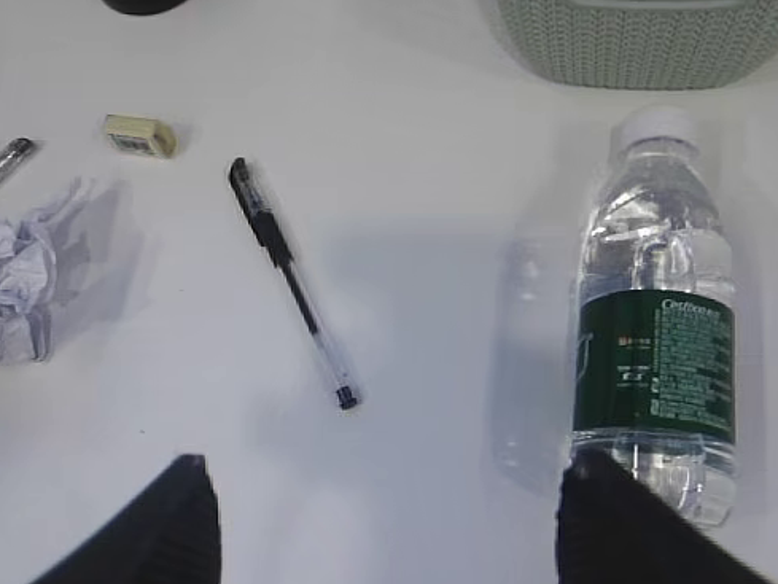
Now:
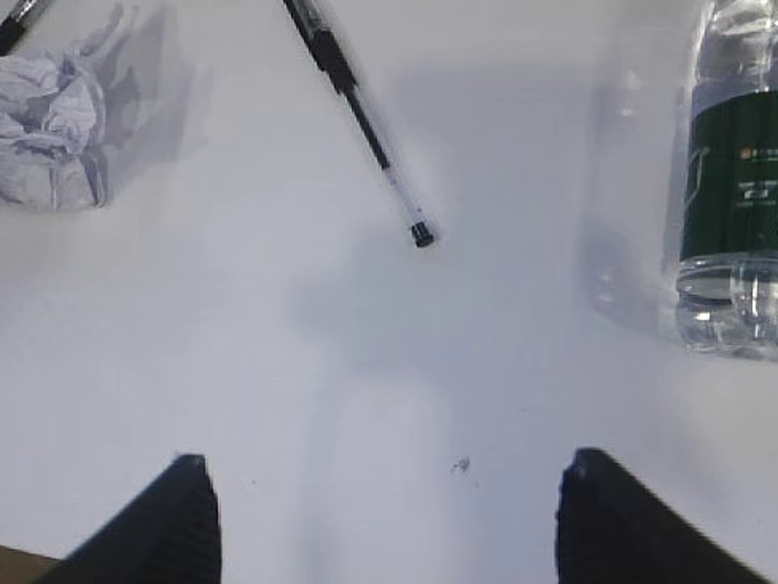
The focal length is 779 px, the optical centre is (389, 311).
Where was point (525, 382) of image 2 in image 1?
[438, 541]
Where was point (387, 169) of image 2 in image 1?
[316, 334]
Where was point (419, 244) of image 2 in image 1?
[343, 406]
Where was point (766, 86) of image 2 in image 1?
[639, 284]
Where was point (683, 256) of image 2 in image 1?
[575, 428]
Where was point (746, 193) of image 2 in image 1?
[624, 375]
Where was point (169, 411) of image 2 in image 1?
hidden
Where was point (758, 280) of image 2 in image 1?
[638, 452]
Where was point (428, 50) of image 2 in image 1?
[358, 233]
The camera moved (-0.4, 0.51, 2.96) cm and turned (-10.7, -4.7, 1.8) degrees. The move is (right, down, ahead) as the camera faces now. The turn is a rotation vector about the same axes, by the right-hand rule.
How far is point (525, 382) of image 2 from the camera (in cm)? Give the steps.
Same point in image 1: (438, 541)
Lens distortion: small
With the camera's turn undone = (438, 541) rotated by (10.7, 4.7, -1.8) degrees = (505, 388)
Shift in x = 505 - 525 = -20 px
Pixels from centre = 505 - 389 = 116 px
Depth = (focal length * move right - pixels from centre * move ahead) / shift = (779 * (-0.4) - 116 * 2.96) / (-20) = (-311.6 - 343.36) / (-20) = -654.96 / (-20) = 32.7 cm
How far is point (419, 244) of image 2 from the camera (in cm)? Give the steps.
Same point in image 1: (343, 406)
Lens distortion: small
With the camera's turn undone = (343, 406) rotated by (10.7, 4.7, -1.8) degrees = (408, 260)
Shift in y = 260 - 244 = 16 px
Pixels from centre = 260 - 311 = -51 px
Depth = (focal length * move down - pixels from centre * move ahead) / shift = (779 * 0.51 - (-51) * 2.96) / 16 = (397.29 - (-150.96)) / 16 = 548.25 / 16 = 34.3 cm
